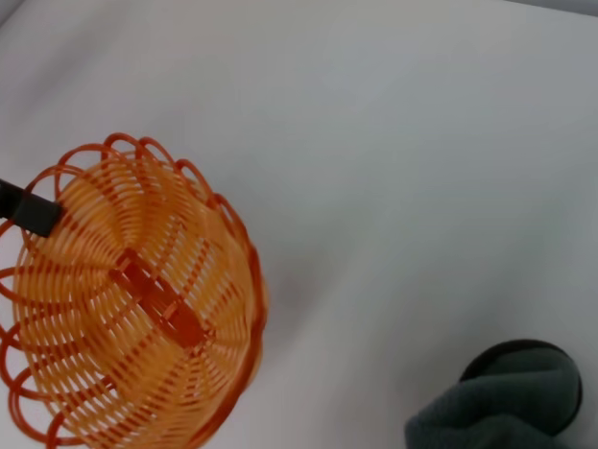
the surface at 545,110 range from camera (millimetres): 396
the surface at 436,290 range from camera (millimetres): 372
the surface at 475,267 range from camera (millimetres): 370
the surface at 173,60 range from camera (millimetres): 543
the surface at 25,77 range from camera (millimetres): 589
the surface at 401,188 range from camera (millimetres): 405
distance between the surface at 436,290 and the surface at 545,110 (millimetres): 140
